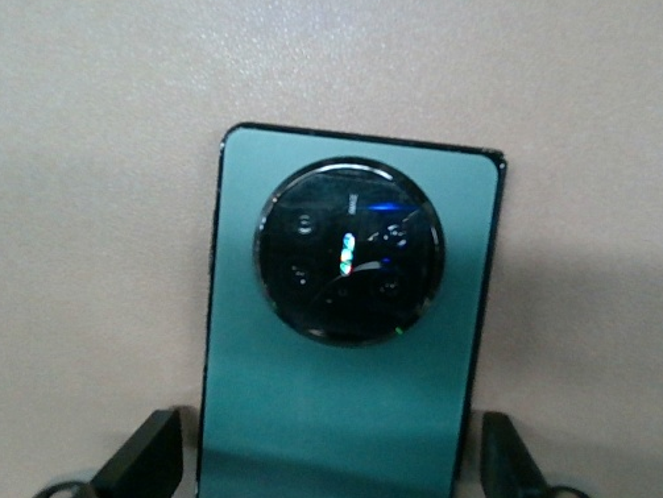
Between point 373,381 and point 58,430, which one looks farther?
point 58,430

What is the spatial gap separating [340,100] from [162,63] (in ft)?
0.162

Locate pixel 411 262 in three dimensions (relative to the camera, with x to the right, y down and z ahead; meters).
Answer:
(0.020, 0.003, 0.126)

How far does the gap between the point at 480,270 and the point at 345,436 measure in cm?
5.8

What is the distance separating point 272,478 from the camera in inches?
5.65

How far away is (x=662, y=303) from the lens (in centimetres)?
13.0

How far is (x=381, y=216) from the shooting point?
125mm

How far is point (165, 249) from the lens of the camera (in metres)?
0.146

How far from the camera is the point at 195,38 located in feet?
0.452

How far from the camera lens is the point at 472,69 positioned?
0.129m

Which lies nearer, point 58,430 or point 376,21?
point 376,21

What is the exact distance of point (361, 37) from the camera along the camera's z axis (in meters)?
0.132

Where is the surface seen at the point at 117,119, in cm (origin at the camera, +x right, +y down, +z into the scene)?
(-5.8, -3.6, 14.3)

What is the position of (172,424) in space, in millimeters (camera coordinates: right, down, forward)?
(-45, 50, 147)

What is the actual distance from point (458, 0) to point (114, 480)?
0.142 metres

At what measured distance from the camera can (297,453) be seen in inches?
5.57

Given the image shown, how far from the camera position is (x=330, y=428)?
0.139 metres

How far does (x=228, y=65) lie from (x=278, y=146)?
0.093ft

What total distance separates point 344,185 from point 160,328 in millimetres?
69

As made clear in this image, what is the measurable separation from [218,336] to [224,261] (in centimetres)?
2.1

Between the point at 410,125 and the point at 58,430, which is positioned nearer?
the point at 410,125
